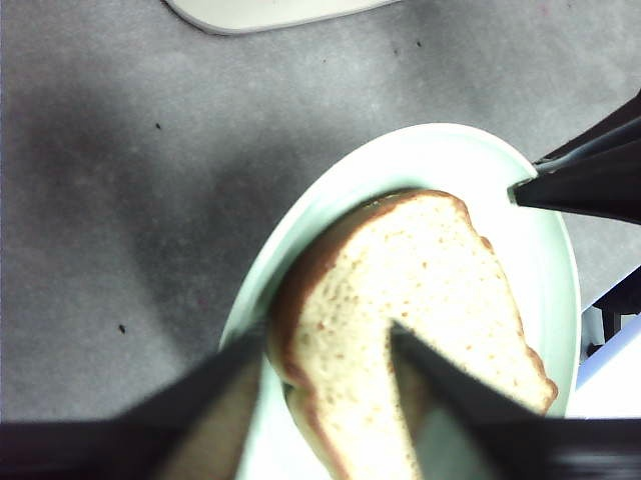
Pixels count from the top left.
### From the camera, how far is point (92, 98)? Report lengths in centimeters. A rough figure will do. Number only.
27

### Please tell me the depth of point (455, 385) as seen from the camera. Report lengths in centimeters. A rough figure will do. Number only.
8

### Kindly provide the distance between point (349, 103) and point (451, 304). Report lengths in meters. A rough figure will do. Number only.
0.23

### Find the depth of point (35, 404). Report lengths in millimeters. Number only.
234

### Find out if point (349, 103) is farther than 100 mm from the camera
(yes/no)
yes

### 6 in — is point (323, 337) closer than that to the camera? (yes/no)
yes

